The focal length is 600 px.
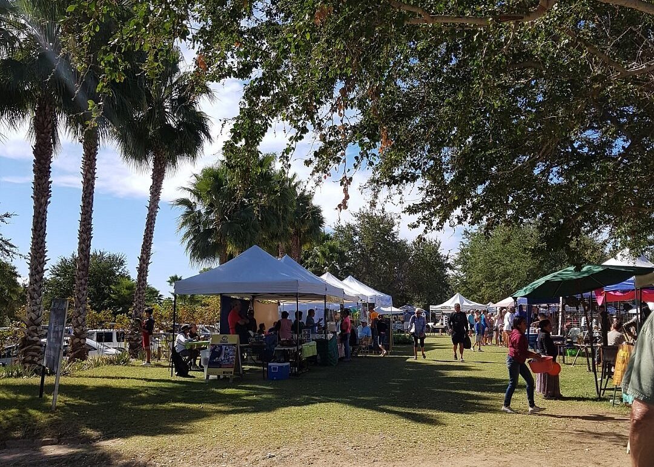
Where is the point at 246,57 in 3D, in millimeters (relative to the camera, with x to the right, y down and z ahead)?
(-1071, -2327, 7984)

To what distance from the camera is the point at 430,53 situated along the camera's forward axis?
10633 millimetres

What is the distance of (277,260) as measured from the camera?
16.6 meters

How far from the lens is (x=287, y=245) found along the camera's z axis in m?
34.0

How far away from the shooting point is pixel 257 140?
812 cm

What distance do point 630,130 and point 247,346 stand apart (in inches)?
427

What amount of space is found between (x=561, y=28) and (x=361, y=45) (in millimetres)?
2836

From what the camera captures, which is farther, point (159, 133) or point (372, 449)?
point (159, 133)

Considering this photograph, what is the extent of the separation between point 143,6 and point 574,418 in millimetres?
8060

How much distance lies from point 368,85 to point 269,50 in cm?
155

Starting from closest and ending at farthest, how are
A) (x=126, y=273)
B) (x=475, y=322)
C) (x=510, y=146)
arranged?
(x=510, y=146) → (x=475, y=322) → (x=126, y=273)

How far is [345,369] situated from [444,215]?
7.34m

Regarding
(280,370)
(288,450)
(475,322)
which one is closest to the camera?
(288,450)

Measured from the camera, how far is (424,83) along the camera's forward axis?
1151 centimetres

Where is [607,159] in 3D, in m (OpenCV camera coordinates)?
(5.41, -1.43, 11.64)

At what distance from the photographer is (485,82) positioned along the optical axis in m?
8.28

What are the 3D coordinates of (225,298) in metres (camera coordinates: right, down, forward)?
(-3.23, 2.08, 19.20)

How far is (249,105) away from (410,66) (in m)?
3.90

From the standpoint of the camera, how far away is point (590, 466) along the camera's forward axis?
245 inches

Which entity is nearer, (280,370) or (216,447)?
(216,447)

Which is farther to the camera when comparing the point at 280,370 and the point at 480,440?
the point at 280,370

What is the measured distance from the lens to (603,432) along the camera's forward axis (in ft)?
26.0

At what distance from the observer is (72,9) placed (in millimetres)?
6180
